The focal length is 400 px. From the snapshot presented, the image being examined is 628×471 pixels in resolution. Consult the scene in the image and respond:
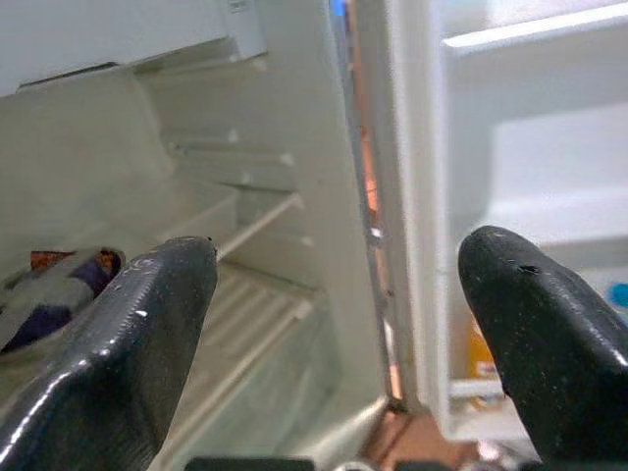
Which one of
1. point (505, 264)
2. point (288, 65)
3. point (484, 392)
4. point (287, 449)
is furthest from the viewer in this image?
point (287, 449)

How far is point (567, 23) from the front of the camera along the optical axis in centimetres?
27.8

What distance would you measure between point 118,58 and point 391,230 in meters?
0.314

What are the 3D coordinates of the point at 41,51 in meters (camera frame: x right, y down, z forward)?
(-0.194, -0.130, 0.282)

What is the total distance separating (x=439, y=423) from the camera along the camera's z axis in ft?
1.792

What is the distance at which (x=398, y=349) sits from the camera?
0.595m

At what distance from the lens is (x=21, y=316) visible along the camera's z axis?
1.154 feet

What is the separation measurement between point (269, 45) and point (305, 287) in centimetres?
34.5

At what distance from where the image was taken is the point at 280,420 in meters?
0.593

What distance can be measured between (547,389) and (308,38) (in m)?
0.384

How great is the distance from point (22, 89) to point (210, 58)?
0.195 m

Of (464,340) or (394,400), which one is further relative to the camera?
(394,400)

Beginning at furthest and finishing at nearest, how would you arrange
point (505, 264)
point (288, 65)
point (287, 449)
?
point (287, 449)
point (288, 65)
point (505, 264)

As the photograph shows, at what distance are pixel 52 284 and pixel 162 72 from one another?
0.287 meters

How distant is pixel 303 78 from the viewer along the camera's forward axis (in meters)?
0.411

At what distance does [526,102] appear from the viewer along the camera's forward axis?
371 millimetres

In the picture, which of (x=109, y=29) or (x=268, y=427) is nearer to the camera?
(x=109, y=29)

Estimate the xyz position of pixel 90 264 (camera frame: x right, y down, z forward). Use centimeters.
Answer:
(-23.3, 3.0, 41.3)

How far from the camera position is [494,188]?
424 mm

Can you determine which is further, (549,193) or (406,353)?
(406,353)

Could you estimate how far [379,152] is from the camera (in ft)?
1.344

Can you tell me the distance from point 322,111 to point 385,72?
86 millimetres

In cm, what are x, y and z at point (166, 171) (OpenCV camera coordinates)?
(-23.5, -10.0, 62.9)
